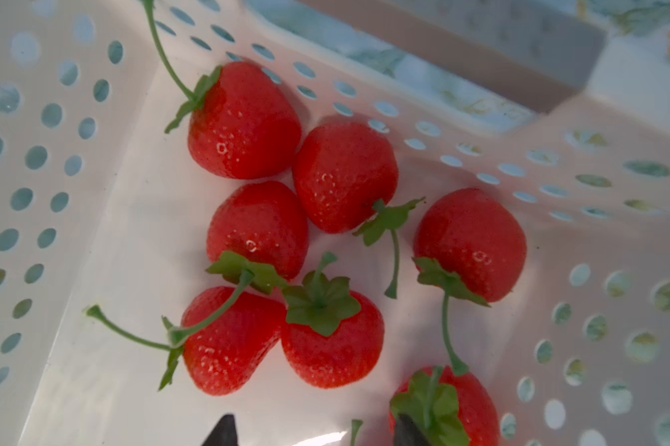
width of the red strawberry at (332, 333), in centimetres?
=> 3.6 cm
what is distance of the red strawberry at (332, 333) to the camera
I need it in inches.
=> 4.6 in
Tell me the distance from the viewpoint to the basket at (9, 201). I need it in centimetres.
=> 11.2 cm
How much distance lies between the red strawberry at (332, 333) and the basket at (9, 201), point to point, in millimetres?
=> 117 mm
